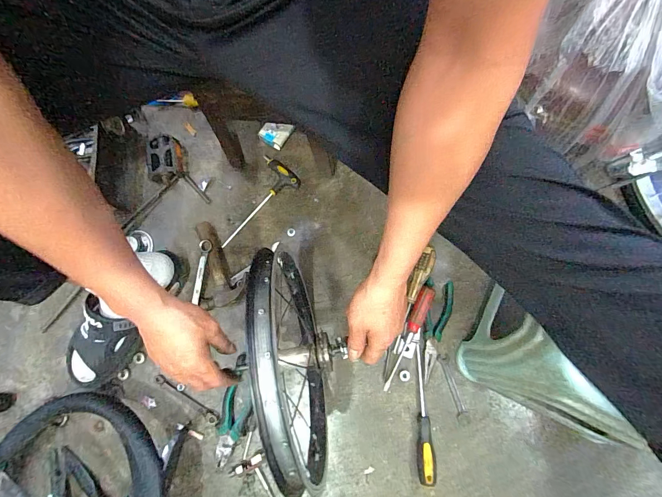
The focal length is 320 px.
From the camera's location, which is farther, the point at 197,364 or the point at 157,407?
the point at 157,407

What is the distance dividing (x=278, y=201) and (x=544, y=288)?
19.22 inches

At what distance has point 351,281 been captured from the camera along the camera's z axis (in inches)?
24.77

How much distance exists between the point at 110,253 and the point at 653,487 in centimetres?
85.3

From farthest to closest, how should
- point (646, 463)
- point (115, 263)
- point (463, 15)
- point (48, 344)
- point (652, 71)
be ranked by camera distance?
point (48, 344), point (646, 463), point (652, 71), point (115, 263), point (463, 15)

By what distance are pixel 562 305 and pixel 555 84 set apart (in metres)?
0.269

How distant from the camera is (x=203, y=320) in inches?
15.37

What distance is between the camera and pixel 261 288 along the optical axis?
35.4 centimetres

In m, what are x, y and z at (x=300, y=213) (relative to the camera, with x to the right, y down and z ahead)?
(-0.063, -0.072, 0.667)

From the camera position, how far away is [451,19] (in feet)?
0.776

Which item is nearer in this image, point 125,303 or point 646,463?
point 125,303

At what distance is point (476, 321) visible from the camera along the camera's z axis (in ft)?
1.947

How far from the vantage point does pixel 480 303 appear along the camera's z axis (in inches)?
23.50

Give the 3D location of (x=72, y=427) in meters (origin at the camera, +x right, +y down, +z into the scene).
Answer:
(-0.477, 0.330, 0.597)

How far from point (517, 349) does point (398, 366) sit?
0.209m

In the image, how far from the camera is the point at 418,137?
288mm

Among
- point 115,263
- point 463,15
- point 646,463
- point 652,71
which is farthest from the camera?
point 646,463

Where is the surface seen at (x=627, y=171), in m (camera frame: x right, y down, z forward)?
(0.425, -0.111, 0.465)

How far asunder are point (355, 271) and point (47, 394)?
0.628 meters

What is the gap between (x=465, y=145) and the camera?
0.907ft

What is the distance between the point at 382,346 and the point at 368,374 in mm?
206

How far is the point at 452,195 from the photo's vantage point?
0.314m

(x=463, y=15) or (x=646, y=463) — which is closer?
(x=463, y=15)
